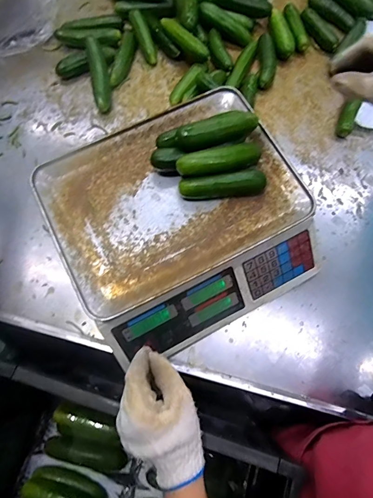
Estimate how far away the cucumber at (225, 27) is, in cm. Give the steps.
Opposite edges: (199, 5), (250, 41)
Actual size ≈ 12.7 cm
Apparent size = √((250 - 199)² + (41 - 5)²) = 62 px
Focal length ≈ 340 px
Distance from the camera = focal length × actual size / apparent size = 340 × 12.7 / 62 = 69.6 cm
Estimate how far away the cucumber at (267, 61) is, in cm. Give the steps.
Opposite edges: (266, 32), (267, 89)
Actual size ≈ 11.1 cm
Apparent size = √((267 - 266)² + (89 - 32)²) = 57 px
Distance from the camera = focal length × actual size / apparent size = 340 × 11.1 / 57 = 66.2 cm
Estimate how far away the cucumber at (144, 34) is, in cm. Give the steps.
Opposite edges: (133, 10), (154, 65)
Actual size ≈ 12.0 cm
Apparent size = √((154 - 133)² + (65 - 10)²) = 59 px
Distance from the camera = focal length × actual size / apparent size = 340 × 12.0 / 59 = 69.2 cm
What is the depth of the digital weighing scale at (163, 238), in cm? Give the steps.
Opposite edges: (72, 282), (300, 178)
Actual size ≈ 37.6 cm
Apparent size = √((300 - 72)² + (282 - 178)²) = 251 px
Distance from the camera = focal length × actual size / apparent size = 340 × 37.6 / 251 = 50.9 cm
